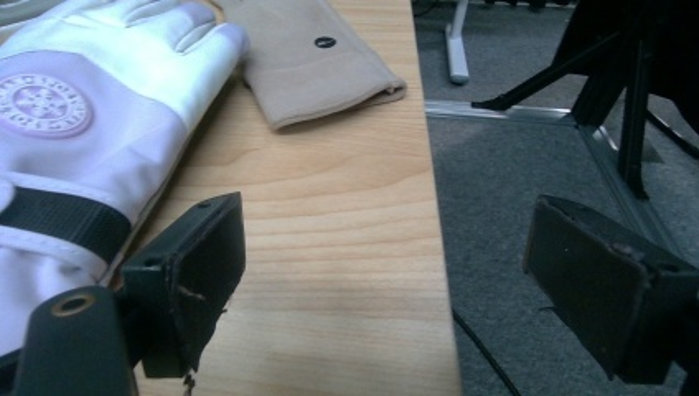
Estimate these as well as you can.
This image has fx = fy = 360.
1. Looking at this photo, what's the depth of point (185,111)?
About 153 mm.
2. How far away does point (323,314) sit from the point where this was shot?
Approximately 124 mm.
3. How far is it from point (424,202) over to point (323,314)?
Best guess: 68 mm.
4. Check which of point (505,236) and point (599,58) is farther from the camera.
Point (599,58) is the farther one.
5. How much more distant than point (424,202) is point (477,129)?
Around 1018 mm deeper.
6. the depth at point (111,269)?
It's roughly 125 mm from the lens.
